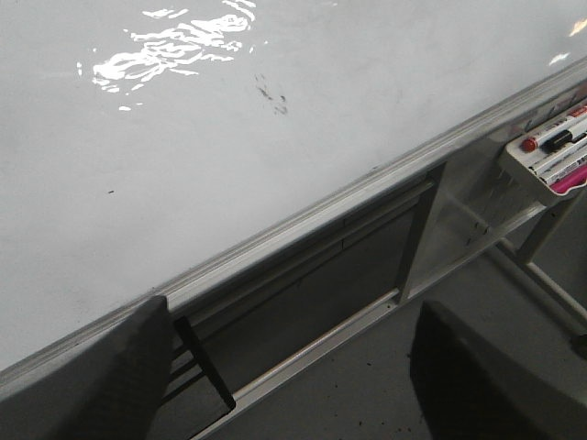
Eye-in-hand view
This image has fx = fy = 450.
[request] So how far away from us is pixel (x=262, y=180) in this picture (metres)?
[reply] Roughly 0.301 metres.
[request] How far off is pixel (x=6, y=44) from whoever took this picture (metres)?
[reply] Roughly 0.224 metres.
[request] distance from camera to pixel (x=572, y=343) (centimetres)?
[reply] Roughly 111.5 centimetres.
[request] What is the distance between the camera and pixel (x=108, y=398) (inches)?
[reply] Roughly 3.1 inches.
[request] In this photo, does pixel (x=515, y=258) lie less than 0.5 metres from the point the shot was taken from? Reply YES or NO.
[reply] NO.
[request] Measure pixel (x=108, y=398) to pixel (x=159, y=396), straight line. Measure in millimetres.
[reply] Roughly 30 millimetres.
